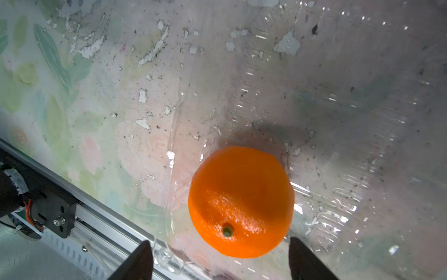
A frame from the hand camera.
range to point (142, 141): 0.183 m
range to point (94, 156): 0.205 m
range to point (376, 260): 0.156 m
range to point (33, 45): 0.186 m
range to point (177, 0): 0.142 m
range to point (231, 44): 0.141 m
